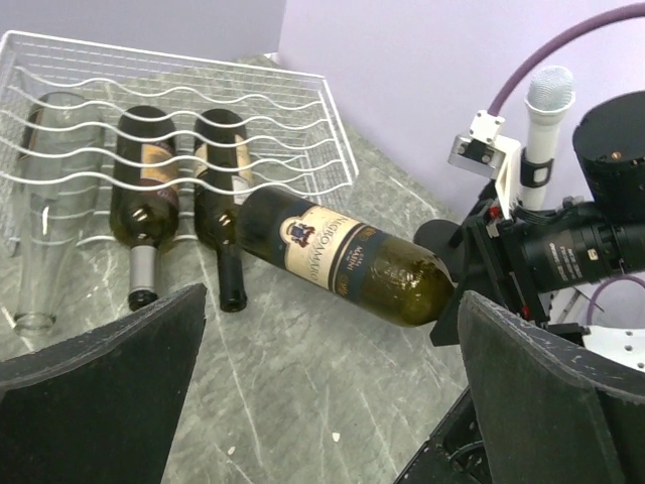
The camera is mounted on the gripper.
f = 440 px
Prompt: Depth estimate for the spot at <199, 450>, please. [cm] Return JSON.
Response: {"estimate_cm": 41.5}

Prompt: What's the straight distance from the spot at <199, 450> over to the spot at <300, 332> (cm)? Return JSON.
Response: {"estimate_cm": 16.6}

Prompt: Is the spot at <300, 332> more distant from the camera than 26 cm? Return JSON.
Response: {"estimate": true}

Prompt: Between the spot at <482, 99> and the spot at <274, 85>, which is nearer the lens? Return JSON.
Response: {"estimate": "spot at <482, 99>"}

Prompt: Which is further into the scene, the spot at <483, 282> or the spot at <115, 165>? Return JSON.
Response: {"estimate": "spot at <115, 165>"}

